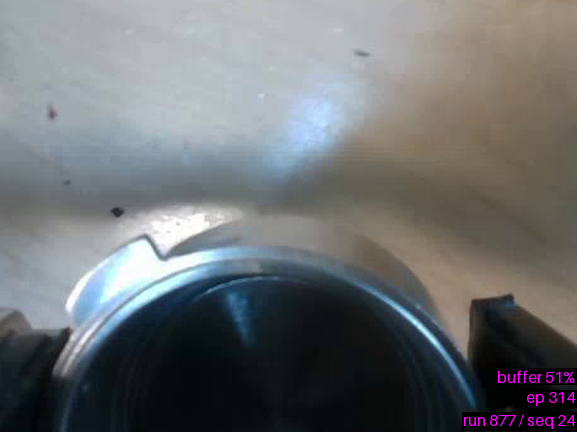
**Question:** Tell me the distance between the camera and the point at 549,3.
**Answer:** 0.221 metres

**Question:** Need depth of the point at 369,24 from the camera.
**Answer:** 0.230 metres

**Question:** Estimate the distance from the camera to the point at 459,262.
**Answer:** 0.238 metres

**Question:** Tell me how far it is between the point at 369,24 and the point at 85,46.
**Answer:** 0.090 metres

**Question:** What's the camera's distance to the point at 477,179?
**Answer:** 0.233 metres

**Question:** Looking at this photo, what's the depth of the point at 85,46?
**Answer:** 0.245 metres

